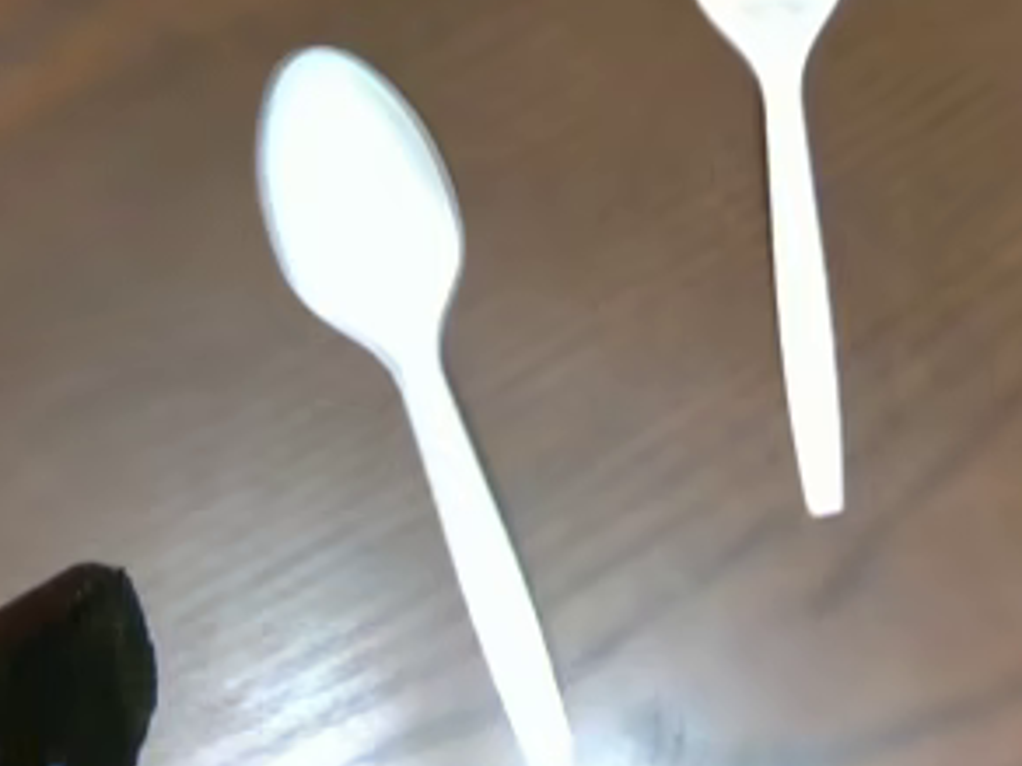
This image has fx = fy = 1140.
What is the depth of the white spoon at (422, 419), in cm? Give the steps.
True size ≈ 16.7 cm
Endpoints: (311, 49), (522, 752)
Apparent size = √((522 − 311)² + (752 − 49)²) = 734 px
Depth = focal length × true size / apparent size = 1140 × 16.7 / 734 = 25.9 cm
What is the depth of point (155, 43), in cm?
23.5
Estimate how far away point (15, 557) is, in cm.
24.4
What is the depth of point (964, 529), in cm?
27.0
